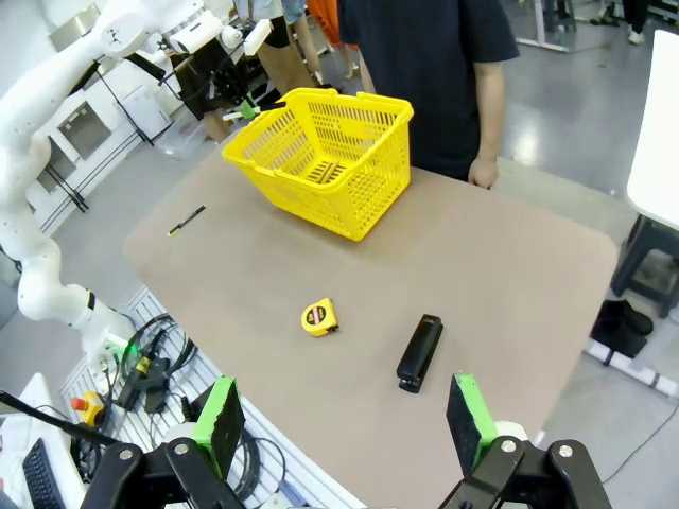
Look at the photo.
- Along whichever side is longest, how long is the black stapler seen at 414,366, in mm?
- 119mm
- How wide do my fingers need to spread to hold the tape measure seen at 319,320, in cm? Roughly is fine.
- 6cm
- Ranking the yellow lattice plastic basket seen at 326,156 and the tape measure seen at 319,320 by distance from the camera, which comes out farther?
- the yellow lattice plastic basket
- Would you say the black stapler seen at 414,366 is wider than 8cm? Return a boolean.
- false
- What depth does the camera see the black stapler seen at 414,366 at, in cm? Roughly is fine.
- 54cm
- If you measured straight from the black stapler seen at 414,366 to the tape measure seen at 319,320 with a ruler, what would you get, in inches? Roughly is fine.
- 8in
